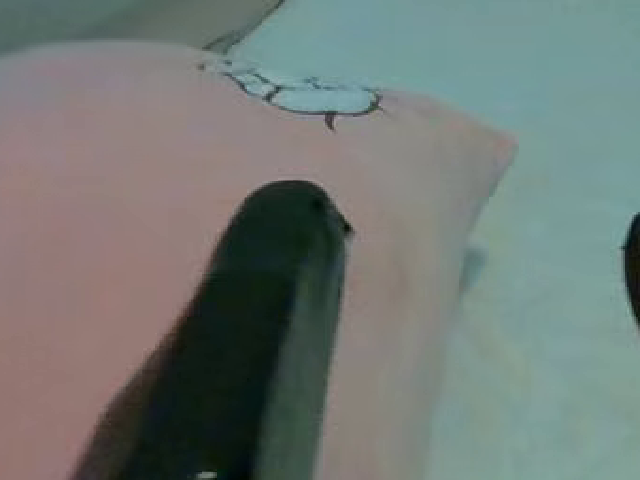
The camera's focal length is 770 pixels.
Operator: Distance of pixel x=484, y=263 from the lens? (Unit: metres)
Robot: 0.437 metres.
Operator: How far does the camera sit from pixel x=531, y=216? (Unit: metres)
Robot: Somewhere near 0.481 metres.
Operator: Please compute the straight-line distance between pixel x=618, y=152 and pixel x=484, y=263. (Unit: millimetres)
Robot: Looks like 200 millimetres.
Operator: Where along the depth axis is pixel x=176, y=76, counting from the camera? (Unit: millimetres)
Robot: Roughly 316 millimetres from the viewpoint.
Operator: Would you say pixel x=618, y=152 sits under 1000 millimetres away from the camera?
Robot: yep
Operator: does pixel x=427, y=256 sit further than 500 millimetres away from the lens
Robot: nope
